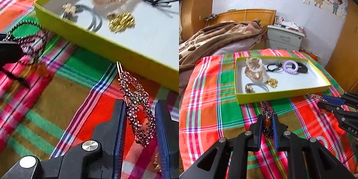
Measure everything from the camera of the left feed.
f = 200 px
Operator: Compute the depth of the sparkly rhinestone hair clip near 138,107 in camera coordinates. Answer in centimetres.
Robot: Approximately 12.7 centimetres.
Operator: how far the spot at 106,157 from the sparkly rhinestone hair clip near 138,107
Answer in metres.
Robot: approx 0.055 metres
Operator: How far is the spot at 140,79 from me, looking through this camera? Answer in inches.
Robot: 7.0 inches or so.
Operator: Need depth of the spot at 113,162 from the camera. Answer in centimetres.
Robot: That's 7.9 centimetres.
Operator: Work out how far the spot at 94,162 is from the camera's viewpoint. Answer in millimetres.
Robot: I'd say 80 millimetres.
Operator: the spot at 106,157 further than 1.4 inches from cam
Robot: Yes.
